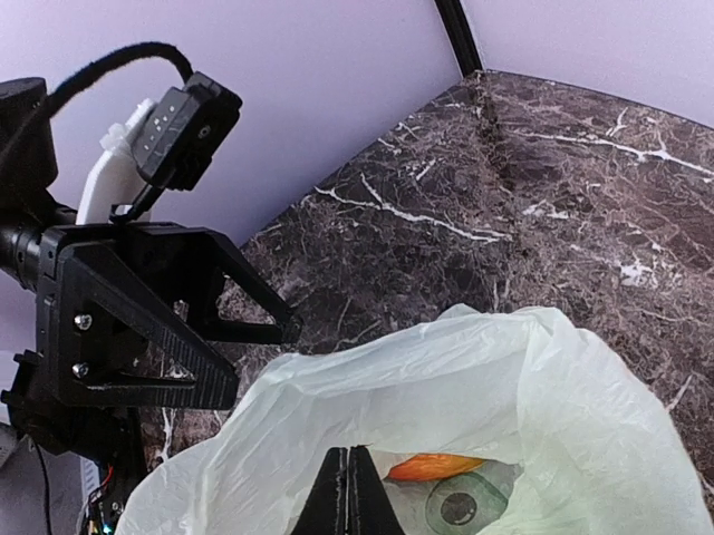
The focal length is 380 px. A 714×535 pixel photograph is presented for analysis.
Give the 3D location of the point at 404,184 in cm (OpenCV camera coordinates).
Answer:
(6.7, -9.8, 43.6)

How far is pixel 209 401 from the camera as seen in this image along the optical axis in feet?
0.405

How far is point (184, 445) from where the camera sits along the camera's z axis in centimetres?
32.9

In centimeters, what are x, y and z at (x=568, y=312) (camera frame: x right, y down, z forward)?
(16.5, 3.3, 25.1)

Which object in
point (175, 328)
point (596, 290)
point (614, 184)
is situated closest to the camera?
point (175, 328)

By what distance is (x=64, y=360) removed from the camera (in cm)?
11.7

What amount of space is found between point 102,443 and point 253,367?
0.651ft

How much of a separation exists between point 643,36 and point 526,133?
0.205m

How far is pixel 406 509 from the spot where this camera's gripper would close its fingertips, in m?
0.154

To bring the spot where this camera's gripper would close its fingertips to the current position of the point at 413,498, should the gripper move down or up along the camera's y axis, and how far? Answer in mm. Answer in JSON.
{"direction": "down", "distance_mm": 93}

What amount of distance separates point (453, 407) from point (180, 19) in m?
0.506

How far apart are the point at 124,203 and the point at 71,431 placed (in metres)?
0.284

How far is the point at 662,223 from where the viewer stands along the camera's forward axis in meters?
0.249

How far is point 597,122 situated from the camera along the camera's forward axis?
35.8cm

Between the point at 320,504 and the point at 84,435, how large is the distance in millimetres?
377

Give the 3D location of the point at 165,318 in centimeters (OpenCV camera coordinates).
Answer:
(-6.3, 1.7, 12.1)

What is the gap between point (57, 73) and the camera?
1.088 feet

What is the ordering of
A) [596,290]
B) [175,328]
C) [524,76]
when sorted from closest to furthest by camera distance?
[175,328] → [596,290] → [524,76]

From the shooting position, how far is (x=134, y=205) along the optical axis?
165 millimetres

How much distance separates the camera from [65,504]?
1.101 ft

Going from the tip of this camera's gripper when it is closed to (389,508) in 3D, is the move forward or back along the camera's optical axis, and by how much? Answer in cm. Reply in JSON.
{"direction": "back", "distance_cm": 2.9}

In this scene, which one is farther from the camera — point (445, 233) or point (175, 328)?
point (445, 233)

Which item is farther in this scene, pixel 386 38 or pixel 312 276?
pixel 386 38

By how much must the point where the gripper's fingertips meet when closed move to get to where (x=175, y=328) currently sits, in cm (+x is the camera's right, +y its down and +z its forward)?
(-5.9, -3.1, 2.8)

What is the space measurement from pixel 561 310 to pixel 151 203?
0.912 feet

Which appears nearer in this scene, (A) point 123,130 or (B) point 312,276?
(A) point 123,130

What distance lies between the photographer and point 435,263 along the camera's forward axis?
34.2cm
